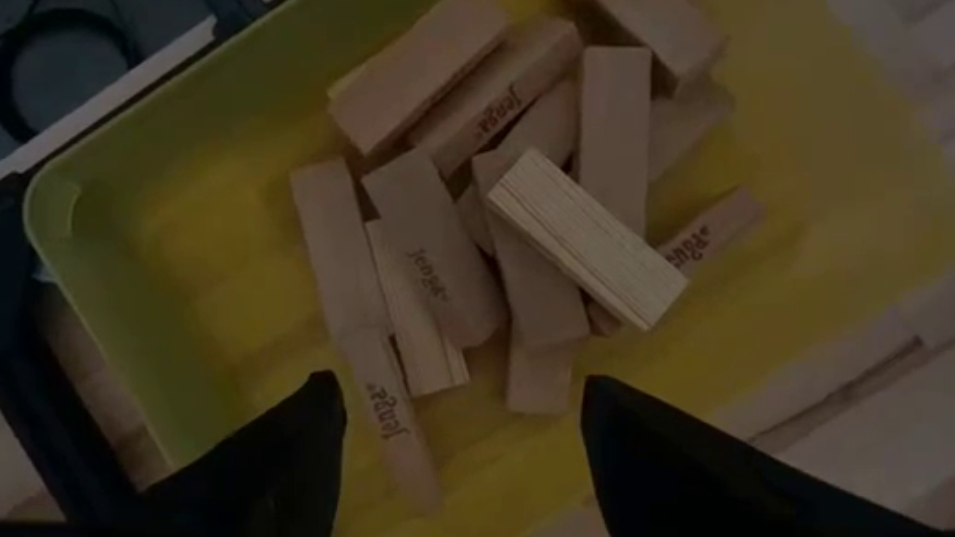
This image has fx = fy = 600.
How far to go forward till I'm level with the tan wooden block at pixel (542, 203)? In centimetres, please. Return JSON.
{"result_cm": 10.9}

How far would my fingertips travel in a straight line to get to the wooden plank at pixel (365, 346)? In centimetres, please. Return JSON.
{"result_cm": 11.4}

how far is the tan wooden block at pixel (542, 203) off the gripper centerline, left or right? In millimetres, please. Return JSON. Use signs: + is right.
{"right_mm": 33}

